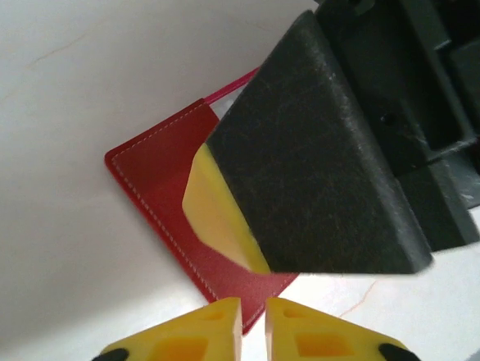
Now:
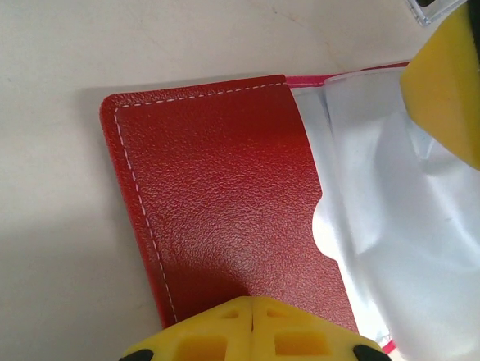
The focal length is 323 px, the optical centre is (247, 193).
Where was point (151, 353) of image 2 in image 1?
on the gripper
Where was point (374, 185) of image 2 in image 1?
hidden
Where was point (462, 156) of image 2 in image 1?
moved
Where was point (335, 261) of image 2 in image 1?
hidden
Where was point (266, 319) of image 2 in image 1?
on the gripper
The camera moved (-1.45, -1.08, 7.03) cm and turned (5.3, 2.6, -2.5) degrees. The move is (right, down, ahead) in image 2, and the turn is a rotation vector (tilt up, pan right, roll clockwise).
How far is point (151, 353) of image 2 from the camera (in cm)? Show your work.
In image 1: it moves with the camera, so can't triangulate
Depth by eye ≈ 6.2 cm
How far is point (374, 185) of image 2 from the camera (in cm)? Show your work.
In image 1: hidden, so can't triangulate
Depth by eye ≈ 11.6 cm
